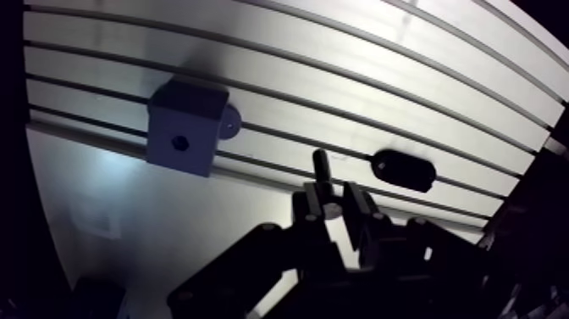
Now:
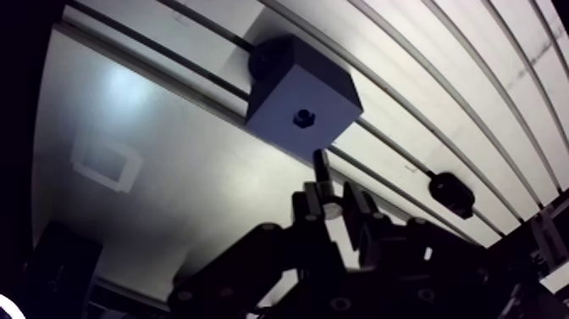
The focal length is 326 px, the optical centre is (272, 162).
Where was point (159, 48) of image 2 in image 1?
[95, 122]
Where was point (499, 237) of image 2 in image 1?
[500, 201]
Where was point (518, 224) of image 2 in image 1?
[516, 180]
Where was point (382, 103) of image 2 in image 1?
[273, 107]
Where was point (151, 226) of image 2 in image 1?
[150, 265]
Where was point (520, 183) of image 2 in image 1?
[486, 135]
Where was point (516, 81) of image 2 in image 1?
[404, 30]
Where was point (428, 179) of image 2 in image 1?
[367, 163]
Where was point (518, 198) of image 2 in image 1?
[496, 152]
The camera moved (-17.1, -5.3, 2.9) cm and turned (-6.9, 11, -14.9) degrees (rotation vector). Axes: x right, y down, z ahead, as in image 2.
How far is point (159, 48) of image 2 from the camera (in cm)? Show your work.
In image 1: (95, 122)
Lens distortion: too large to triangulate
Estimated depth ≈ 30.9 cm
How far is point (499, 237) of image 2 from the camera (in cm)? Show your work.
In image 1: (500, 201)
Lens distortion: too large to triangulate
Estimated depth ≈ 52.0 cm
